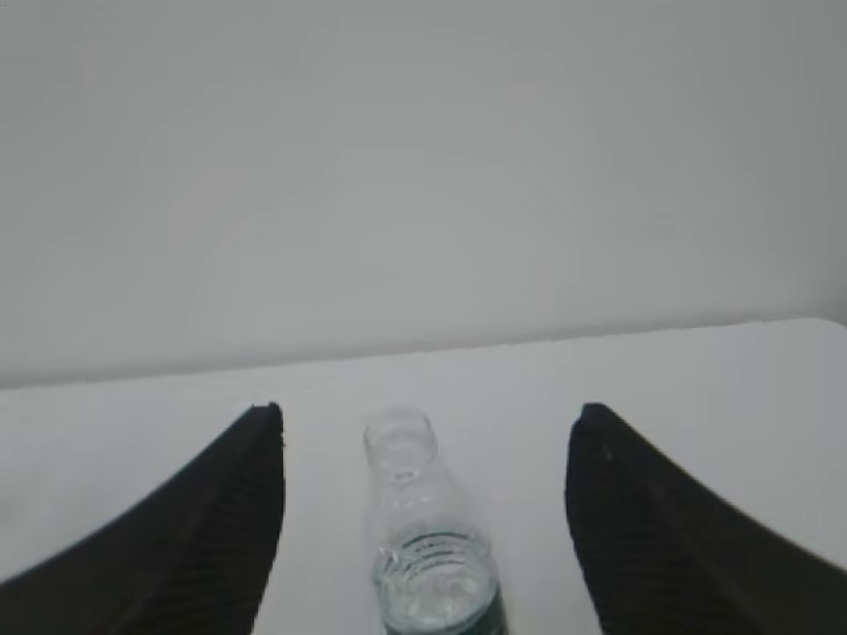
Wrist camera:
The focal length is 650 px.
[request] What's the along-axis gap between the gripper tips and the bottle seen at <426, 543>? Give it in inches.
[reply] 4.5
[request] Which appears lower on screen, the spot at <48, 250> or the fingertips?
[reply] the fingertips
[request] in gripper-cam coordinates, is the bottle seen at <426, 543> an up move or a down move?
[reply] down
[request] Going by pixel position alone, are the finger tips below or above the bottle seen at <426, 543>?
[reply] above
